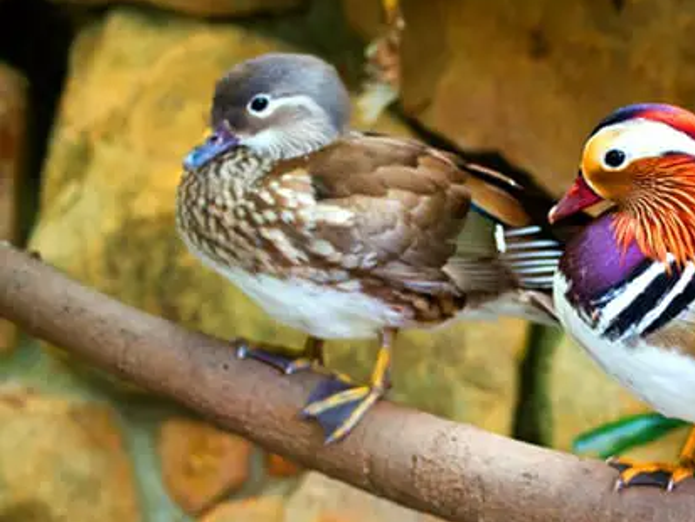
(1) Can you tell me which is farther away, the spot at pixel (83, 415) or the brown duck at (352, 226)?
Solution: The spot at pixel (83, 415)
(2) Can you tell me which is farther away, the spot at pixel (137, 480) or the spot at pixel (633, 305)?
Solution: The spot at pixel (137, 480)
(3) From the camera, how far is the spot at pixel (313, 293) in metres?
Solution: About 1.45m
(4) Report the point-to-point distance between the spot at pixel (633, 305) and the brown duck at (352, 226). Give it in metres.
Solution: About 0.30m
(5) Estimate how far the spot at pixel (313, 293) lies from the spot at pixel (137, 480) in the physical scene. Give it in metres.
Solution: About 0.69m
